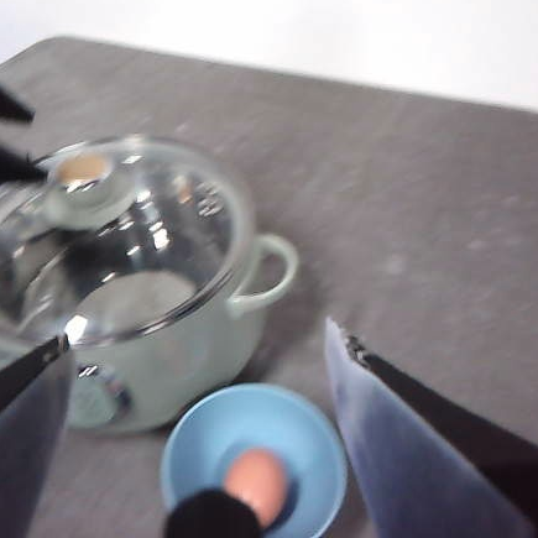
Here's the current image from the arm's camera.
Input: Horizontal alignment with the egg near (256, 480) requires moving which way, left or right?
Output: right
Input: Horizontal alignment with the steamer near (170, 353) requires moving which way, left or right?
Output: left
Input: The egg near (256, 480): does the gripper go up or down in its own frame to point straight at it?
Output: down
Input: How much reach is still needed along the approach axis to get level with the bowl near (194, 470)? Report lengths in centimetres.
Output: 20.0cm
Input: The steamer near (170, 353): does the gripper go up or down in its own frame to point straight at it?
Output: down
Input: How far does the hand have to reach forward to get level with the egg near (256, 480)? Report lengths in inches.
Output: 7.0in
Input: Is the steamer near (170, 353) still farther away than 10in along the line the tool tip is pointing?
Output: no
